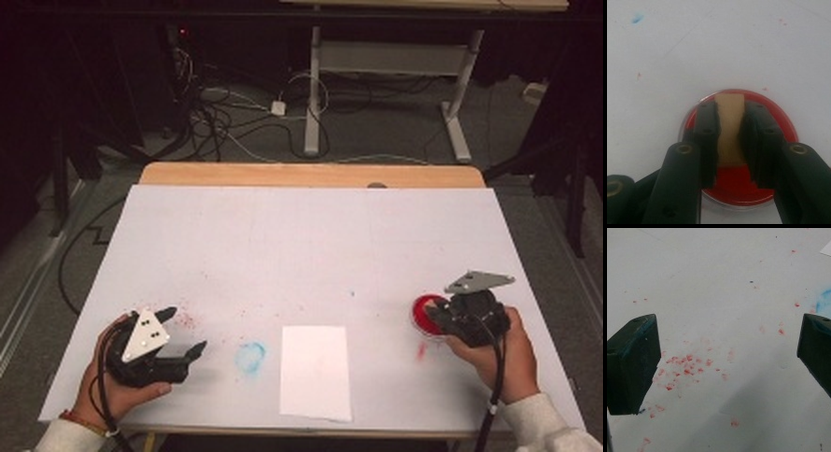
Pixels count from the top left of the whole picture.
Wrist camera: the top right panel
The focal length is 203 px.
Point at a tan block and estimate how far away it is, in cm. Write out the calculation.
Pixel: (730, 126)
Edge pixels: (729, 93), (730, 166)
Size in pixels = √((730 - 729)² + (166 - 93)²) = 73 px
Actual size ≈ 3.6 cm
Depth = focal length · actual size / size in pixels = 203 · 3.6 / 73 = 10.0 cm
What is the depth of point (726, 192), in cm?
11.6
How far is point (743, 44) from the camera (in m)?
0.18
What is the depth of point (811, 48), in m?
0.19
